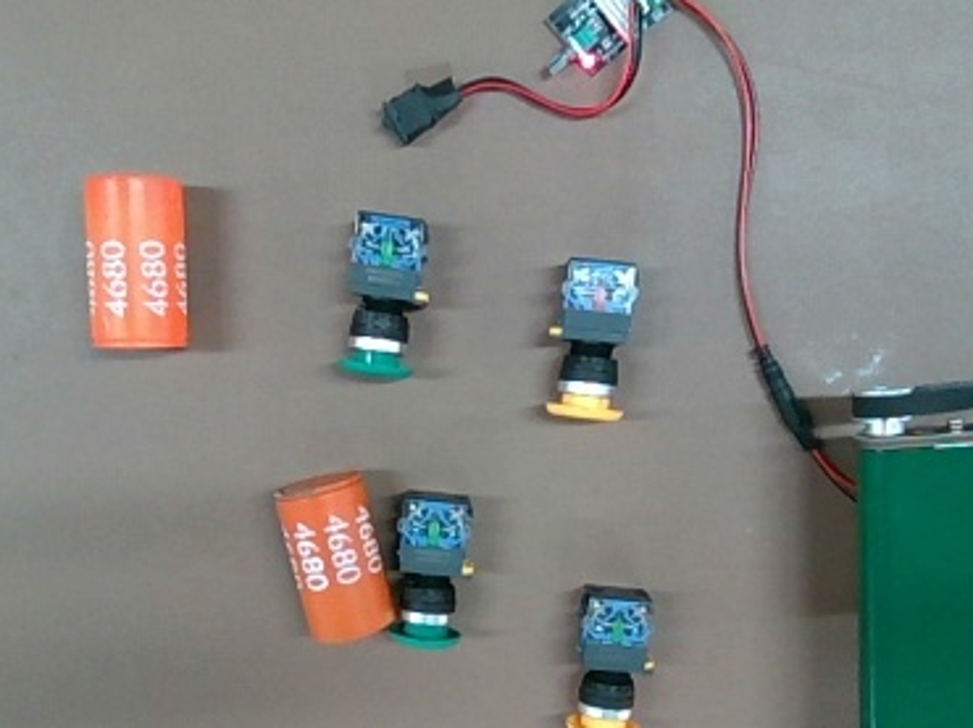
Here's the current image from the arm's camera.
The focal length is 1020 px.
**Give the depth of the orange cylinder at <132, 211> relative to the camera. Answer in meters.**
0.48m.

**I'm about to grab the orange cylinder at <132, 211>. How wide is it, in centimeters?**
4cm.

